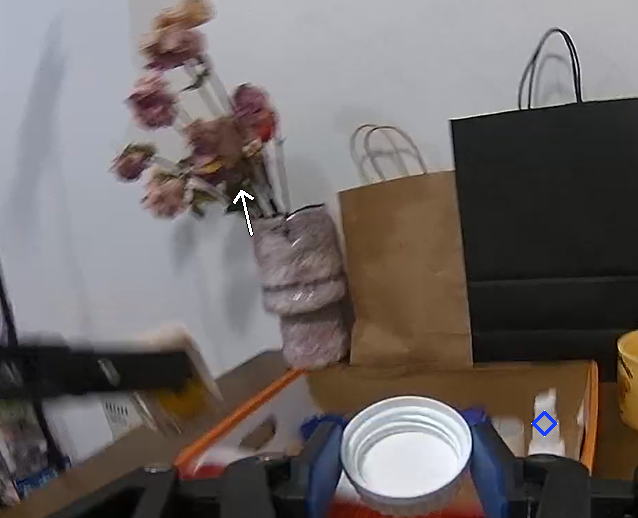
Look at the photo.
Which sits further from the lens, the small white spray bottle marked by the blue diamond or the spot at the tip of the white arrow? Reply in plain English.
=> The spot at the tip of the white arrow is the more distant one.
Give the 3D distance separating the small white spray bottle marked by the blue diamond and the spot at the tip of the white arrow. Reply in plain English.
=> Roughly 570 millimeters in a straight line.
